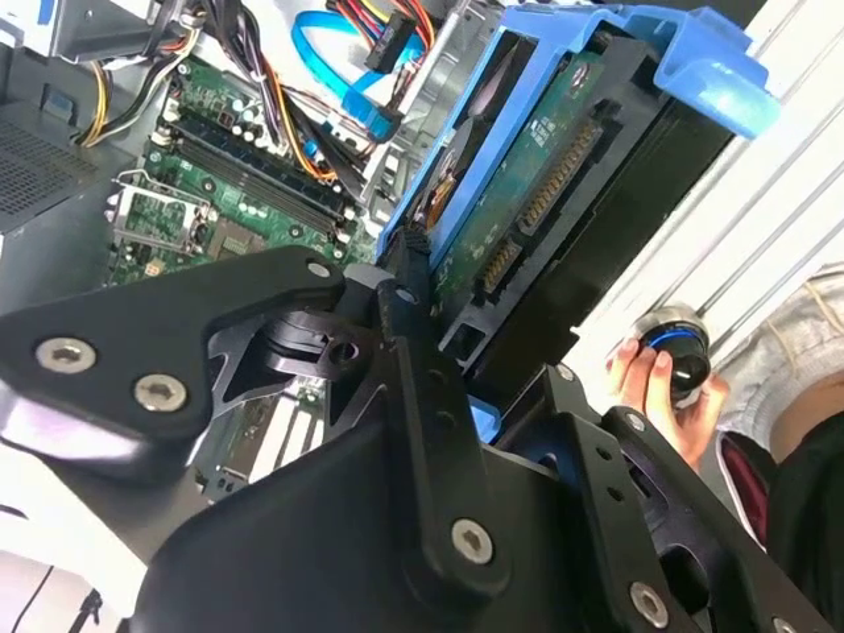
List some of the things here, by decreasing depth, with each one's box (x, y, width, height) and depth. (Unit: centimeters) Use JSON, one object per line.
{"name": "green motherboard", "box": [109, 61, 267, 224], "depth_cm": 42.8}
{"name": "blue flat cable", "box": [291, 11, 134, 131], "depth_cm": 21.3}

